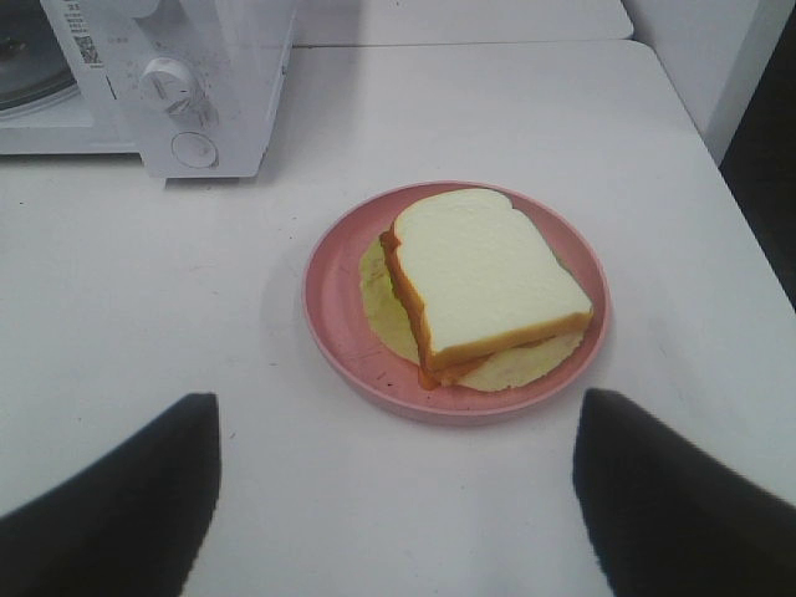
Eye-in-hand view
[request] how far till the fingertips are even with the sandwich at (485,280)
Answer in mm. Roughly is fine.
[reply] 272 mm.
[request] State the lateral offset of the plate at (330,300) with respect to the gripper tips. Answer in mm. Roughly is fine.
[reply] 43 mm left.
[request] fingertips to the plate at (330,300), forward component along the gripper's axis only? Answer in mm. Roughly is fine.
[reply] 314 mm.
[request] What lateral offset separates the sandwich at (485,280) from the gripper's fingertips? Answer in mm. Roughly is fine.
[reply] 63 mm right.
